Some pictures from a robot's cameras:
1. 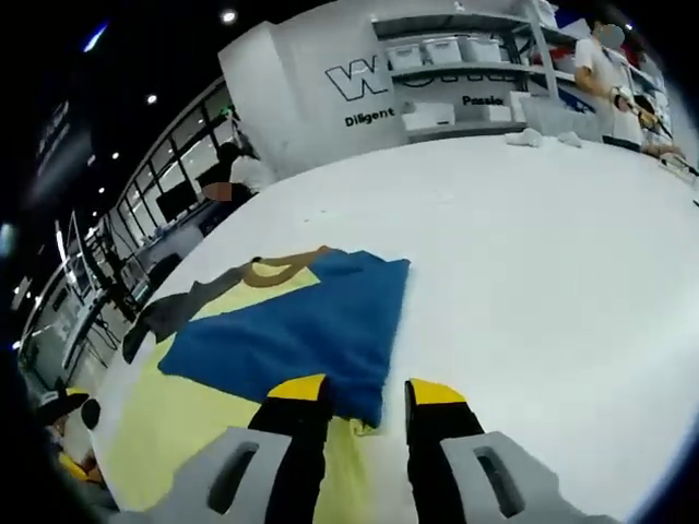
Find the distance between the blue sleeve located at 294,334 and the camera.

approx. 0.184 metres

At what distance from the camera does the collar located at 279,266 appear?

approx. 0.287 metres

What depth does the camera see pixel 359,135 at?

approx. 2.164 metres

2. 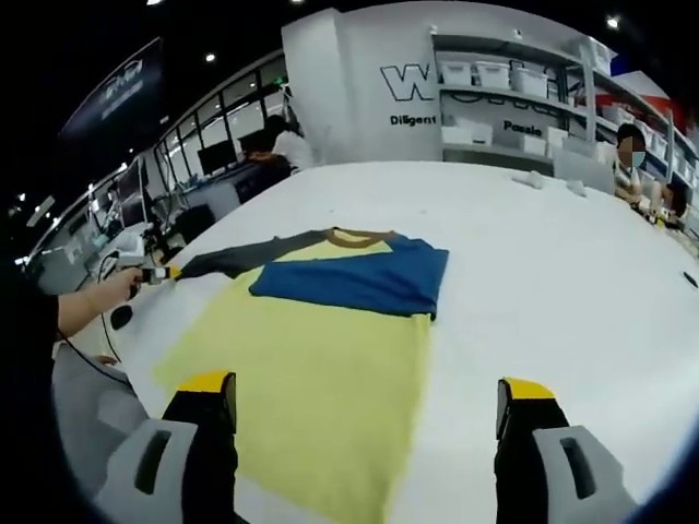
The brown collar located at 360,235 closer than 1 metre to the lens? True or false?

true

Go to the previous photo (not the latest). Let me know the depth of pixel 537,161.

approx. 0.370 metres

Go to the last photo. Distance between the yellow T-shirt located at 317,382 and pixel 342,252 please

approx. 0.233 metres

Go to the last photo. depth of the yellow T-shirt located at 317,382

approx. 0.218 metres

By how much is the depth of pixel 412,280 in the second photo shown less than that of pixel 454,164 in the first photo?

0.141 metres

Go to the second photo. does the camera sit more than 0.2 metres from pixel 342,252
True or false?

true

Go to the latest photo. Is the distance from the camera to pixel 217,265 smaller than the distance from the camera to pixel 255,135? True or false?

true

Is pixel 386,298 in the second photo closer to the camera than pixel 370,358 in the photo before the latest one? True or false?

false

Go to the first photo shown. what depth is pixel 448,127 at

approx. 1.497 metres

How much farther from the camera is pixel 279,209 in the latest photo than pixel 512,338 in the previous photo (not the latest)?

0.539 metres

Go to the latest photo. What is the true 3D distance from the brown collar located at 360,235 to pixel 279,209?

approx. 0.366 metres

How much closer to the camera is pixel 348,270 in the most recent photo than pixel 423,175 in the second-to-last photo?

0.079 metres

